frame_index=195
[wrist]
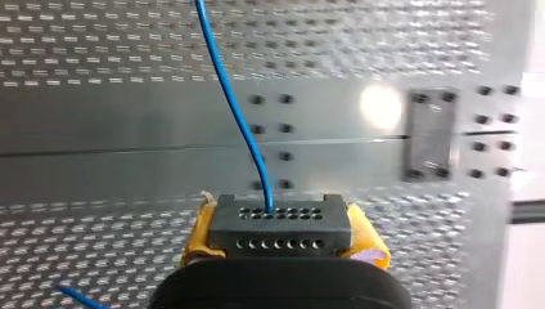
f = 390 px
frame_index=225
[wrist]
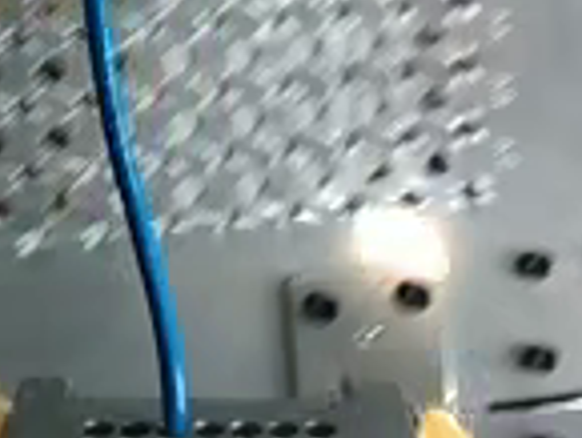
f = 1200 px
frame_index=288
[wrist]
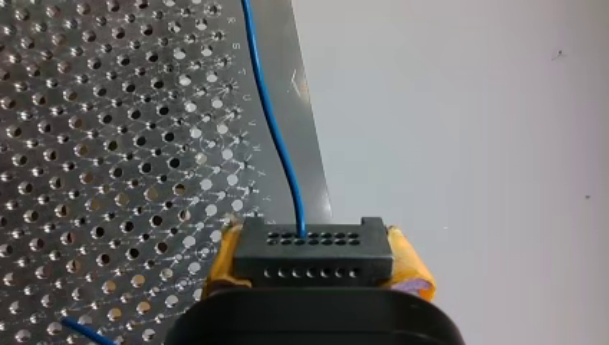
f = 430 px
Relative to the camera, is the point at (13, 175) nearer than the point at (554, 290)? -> yep
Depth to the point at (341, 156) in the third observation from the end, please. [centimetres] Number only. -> 41.2
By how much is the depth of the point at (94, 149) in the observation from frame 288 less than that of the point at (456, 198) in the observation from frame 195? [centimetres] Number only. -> 12.2
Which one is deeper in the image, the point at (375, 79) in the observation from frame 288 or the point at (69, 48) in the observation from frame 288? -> point at (375, 79) in the observation from frame 288
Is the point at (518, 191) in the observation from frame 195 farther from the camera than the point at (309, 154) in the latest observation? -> yep
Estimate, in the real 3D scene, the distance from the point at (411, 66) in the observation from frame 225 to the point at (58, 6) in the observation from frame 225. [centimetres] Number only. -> 11.1
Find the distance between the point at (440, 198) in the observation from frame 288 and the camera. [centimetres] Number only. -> 38.0
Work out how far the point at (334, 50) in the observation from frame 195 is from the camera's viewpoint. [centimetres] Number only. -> 39.0
